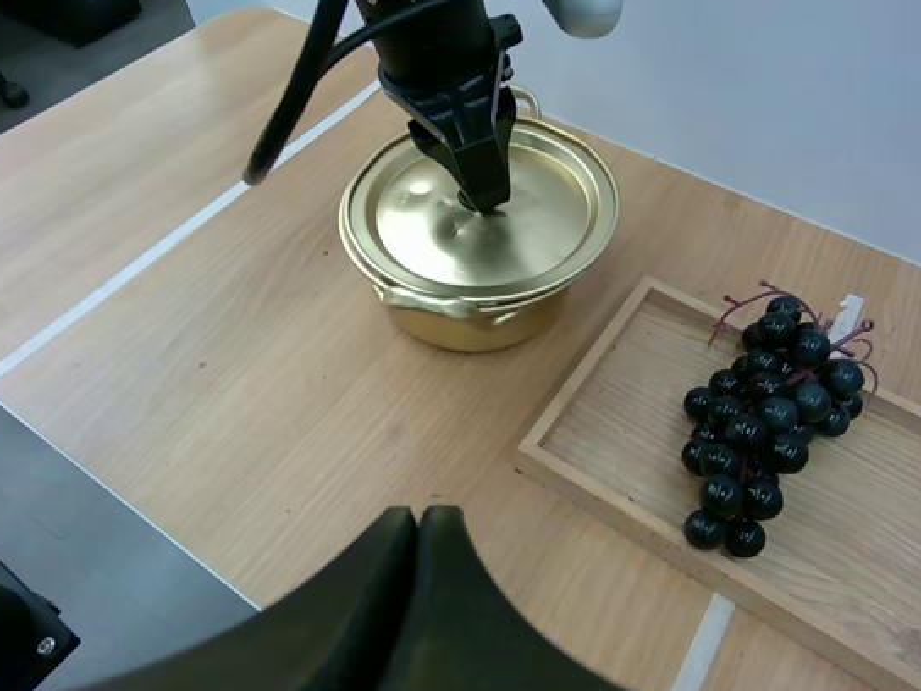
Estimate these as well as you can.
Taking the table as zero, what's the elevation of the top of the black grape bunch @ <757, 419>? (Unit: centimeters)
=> approx. 6.1 cm
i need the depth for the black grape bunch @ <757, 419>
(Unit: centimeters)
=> approx. 34.0 cm
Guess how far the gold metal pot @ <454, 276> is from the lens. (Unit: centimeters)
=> approx. 37.5 cm
